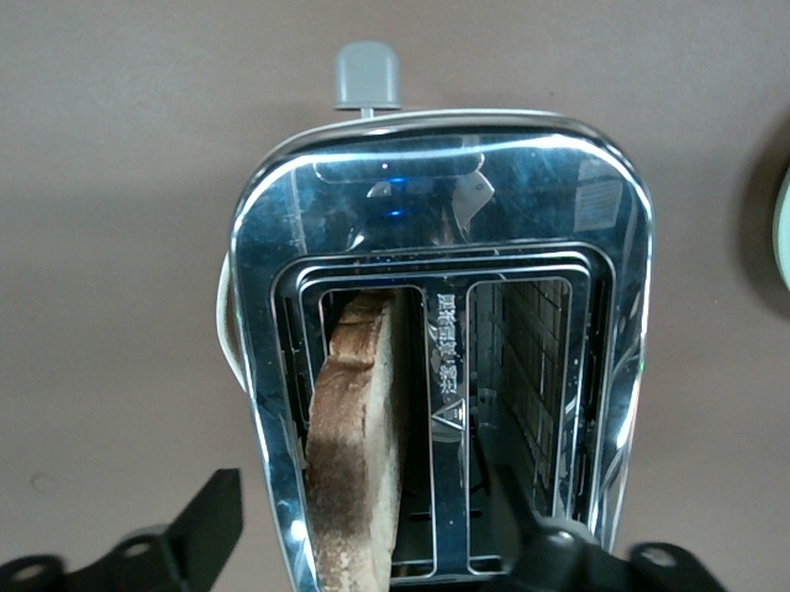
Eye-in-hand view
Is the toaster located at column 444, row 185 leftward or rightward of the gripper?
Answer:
Right.
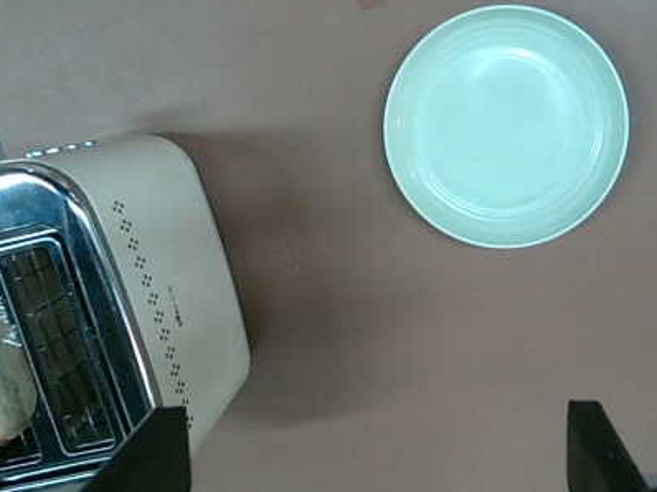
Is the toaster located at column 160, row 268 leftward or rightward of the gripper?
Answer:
Left.
